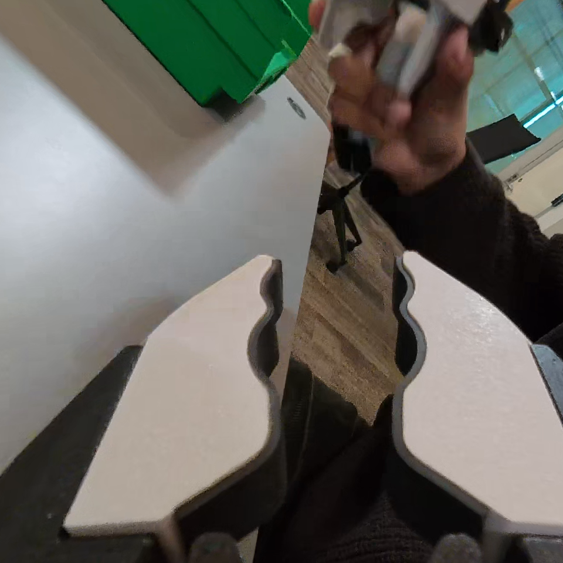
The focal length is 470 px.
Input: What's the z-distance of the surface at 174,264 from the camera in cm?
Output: 25.2
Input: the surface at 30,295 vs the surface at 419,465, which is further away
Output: surface at 30,295
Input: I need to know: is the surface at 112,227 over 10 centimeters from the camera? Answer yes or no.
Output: yes
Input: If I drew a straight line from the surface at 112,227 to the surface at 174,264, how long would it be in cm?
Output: 3.4
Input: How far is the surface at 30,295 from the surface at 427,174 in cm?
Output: 26.3
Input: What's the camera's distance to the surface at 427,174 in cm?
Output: 33.6
